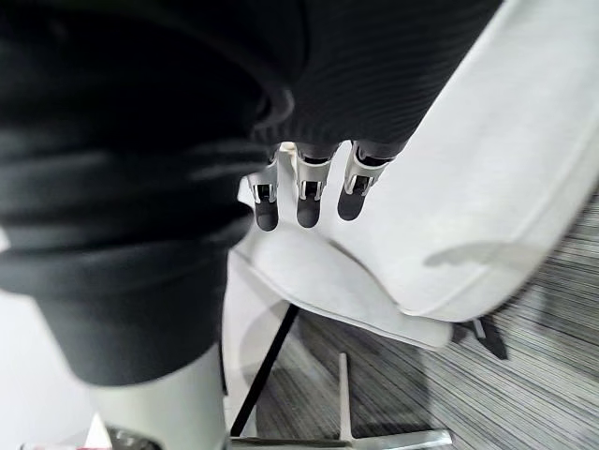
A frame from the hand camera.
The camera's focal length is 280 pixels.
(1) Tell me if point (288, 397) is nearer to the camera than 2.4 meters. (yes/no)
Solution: Yes.
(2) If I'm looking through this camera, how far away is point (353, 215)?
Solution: Maybe 17.9 centimeters.
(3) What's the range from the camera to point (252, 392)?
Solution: 101.9 centimeters.
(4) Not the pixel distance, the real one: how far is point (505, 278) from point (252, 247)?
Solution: 32.9 centimeters
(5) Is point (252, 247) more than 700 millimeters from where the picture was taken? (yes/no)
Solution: No.
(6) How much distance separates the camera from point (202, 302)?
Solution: Maybe 6.1 centimeters.
